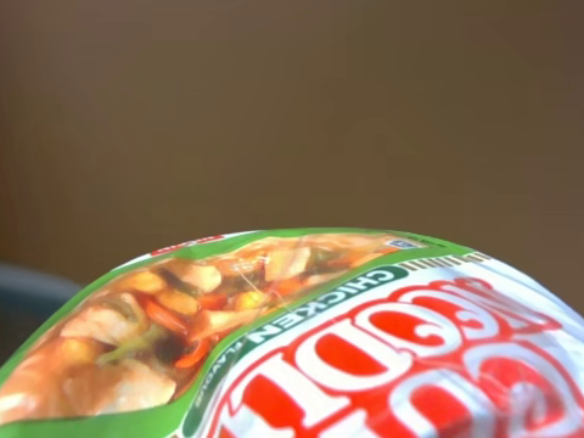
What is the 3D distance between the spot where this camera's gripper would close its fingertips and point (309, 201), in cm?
50.2

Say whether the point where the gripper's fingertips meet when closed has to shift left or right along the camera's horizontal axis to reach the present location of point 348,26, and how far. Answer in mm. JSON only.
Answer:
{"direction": "right", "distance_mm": 67}

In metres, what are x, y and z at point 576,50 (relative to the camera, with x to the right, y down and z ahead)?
(0.341, -0.202, 0.455)

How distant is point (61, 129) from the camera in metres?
0.60

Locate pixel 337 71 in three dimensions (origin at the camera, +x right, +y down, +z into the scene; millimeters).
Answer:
(59, -190, 506)

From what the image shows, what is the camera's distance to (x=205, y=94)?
1.785 ft

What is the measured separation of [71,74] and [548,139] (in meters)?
0.65

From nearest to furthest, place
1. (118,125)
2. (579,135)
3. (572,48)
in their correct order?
(572,48) < (579,135) < (118,125)

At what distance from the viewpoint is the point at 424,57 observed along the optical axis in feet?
1.59

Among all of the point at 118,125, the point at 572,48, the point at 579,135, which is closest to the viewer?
the point at 572,48

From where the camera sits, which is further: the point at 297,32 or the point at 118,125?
the point at 118,125

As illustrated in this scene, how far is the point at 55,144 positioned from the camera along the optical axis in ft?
1.99

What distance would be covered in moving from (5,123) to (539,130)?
0.76 meters

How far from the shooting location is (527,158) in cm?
52.1

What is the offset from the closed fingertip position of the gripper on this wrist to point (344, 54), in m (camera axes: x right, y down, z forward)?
(0.064, -0.242, 0.401)

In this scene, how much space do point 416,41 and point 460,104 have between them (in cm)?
9.8

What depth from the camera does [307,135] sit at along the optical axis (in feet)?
1.80

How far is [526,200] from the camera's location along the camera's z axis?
54.6cm

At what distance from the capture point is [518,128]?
504 mm

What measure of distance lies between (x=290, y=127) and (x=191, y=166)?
161mm

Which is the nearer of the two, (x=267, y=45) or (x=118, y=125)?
(x=267, y=45)

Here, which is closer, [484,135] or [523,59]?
[523,59]

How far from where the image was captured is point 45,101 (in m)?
0.58

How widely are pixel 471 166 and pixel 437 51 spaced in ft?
0.53

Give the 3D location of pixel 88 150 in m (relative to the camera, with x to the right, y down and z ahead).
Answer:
(-0.305, -0.103, 0.604)

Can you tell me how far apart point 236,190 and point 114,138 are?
19.3 centimetres
